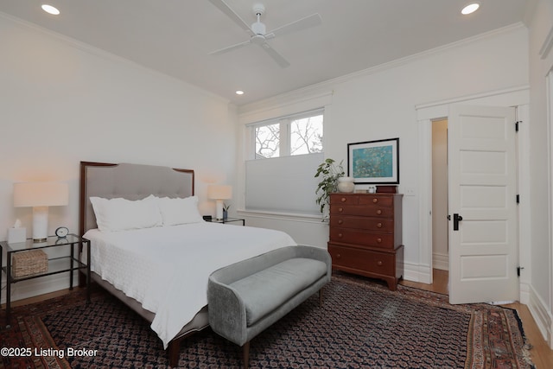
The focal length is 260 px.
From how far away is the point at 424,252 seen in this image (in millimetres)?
3311

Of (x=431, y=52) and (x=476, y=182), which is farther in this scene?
(x=431, y=52)

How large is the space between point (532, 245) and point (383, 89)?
8.22 feet

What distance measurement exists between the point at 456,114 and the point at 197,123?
3.82 meters

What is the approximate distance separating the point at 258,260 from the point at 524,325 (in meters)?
2.42

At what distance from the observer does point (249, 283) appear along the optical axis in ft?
6.59

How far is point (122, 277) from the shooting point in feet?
7.18

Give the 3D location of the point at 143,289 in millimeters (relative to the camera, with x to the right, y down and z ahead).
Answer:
(-1000, 783, 1917)

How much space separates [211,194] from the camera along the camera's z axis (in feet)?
14.6

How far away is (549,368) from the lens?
1.72 meters

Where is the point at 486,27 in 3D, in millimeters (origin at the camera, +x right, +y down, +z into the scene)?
(2300, -1726, 2809)

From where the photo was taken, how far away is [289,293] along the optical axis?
79.0 inches

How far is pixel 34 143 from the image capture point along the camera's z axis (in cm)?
286

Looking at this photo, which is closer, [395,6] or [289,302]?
[289,302]

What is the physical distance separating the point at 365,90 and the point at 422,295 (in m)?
2.84

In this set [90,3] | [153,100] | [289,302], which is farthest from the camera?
[153,100]

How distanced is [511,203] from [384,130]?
5.40 ft

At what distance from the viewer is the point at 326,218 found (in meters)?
4.18

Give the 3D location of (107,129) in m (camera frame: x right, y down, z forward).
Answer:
(-2.26, -0.74, 3.43)

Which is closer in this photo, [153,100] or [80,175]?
[80,175]

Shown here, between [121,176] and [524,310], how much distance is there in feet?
15.8

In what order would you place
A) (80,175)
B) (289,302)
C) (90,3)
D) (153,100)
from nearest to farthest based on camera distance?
(289,302) → (90,3) → (80,175) → (153,100)

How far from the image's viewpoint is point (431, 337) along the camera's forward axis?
81.7 inches
